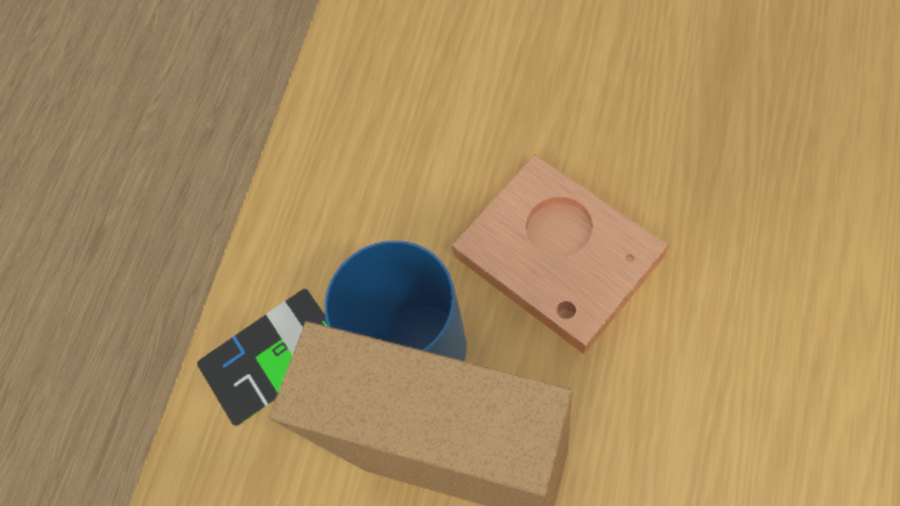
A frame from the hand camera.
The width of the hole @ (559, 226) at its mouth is 4.3 centimetres.
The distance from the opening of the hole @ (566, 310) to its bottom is 1.5 centimetres.
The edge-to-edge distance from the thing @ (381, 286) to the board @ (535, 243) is 3.1 centimetres.
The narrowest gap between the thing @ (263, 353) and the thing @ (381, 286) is 1.7 centimetres.
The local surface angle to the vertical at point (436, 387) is 90 degrees.
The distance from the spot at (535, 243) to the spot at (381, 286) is 10.6 centimetres.
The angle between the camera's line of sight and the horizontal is 64 degrees.
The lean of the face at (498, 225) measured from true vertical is 90 degrees.
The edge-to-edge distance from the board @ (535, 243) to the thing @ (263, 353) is 9.1 centimetres.
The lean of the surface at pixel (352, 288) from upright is 2 degrees.
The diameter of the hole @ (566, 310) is 1.2 centimetres.
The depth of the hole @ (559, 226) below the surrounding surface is 0.9 centimetres.
